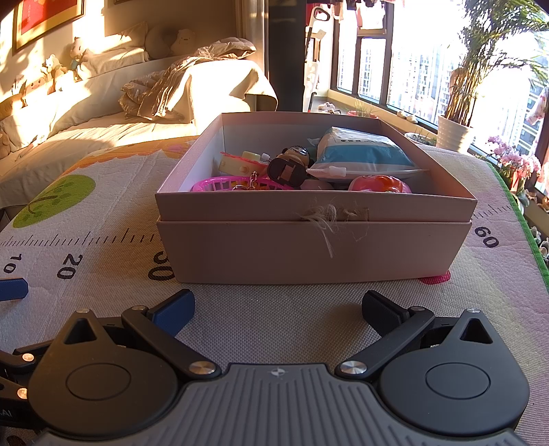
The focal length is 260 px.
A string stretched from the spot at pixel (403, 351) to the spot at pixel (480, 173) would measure 37.0 centimetres.
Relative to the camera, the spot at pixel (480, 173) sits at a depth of 28.7 centimetres.
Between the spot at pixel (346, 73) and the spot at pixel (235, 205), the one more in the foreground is the spot at pixel (235, 205).
